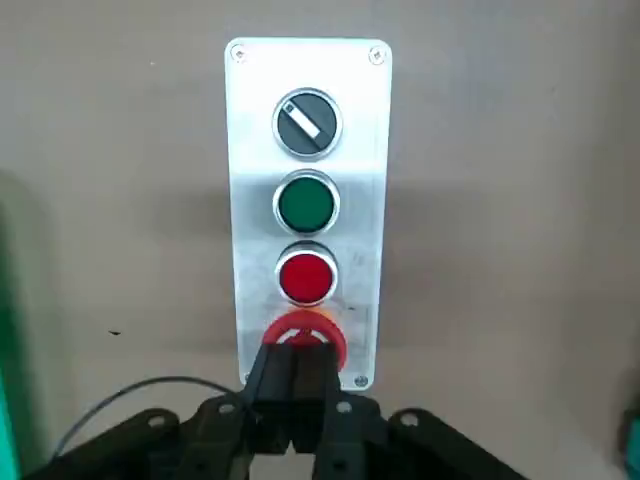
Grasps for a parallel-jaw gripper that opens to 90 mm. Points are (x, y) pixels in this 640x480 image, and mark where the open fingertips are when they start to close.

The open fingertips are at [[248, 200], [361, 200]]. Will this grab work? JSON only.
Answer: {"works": true}

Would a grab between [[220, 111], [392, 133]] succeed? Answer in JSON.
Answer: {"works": true}

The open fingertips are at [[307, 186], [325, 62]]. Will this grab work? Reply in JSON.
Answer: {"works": false, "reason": "blocked"}

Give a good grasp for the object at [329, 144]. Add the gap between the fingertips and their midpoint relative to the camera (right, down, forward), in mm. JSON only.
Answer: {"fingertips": [[251, 151], [363, 99]], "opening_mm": 52, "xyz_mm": [-7, -50, 163]}

